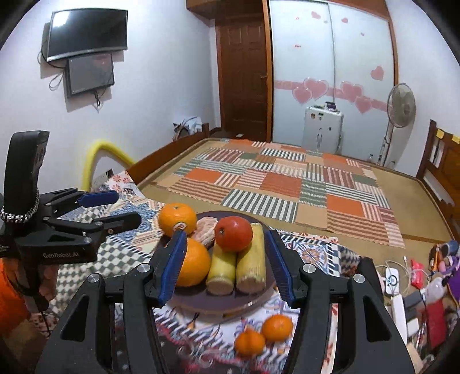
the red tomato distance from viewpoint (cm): 21.0
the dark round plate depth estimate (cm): 18.9
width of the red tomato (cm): 4.8
